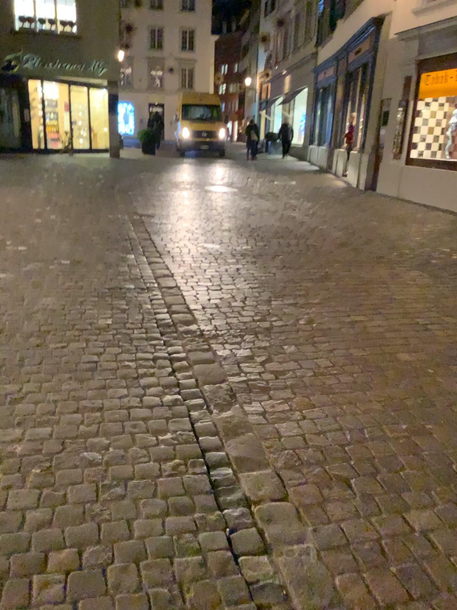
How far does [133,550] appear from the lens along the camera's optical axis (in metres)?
1.57

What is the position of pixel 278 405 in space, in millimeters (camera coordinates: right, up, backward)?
(246, -515, -2451)

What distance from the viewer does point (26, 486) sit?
1786mm

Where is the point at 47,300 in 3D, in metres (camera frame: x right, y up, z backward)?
(-1.27, -0.01, -3.57)

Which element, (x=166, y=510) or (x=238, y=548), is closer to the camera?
(x=238, y=548)

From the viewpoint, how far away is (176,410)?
2361mm

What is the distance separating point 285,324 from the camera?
3453mm

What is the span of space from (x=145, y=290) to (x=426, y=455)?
96.1 inches

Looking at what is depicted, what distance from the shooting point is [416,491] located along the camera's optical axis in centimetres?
191

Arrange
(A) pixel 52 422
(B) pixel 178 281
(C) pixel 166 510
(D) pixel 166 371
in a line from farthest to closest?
(B) pixel 178 281 > (D) pixel 166 371 > (A) pixel 52 422 > (C) pixel 166 510

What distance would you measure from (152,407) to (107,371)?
42 centimetres

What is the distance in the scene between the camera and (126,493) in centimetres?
180

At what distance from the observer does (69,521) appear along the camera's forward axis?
165 cm

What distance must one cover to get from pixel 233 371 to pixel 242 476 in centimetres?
87

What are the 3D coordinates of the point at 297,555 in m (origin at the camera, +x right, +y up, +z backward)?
(0.22, -0.81, -1.60)

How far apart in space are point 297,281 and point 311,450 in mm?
2403

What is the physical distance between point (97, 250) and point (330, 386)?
3014 mm

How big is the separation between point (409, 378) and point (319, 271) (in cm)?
203

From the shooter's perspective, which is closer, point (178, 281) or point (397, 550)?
point (397, 550)

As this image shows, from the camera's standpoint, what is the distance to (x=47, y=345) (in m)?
2.88

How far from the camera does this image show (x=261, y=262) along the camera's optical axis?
4875mm

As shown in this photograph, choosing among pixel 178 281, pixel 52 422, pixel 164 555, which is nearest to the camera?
pixel 164 555
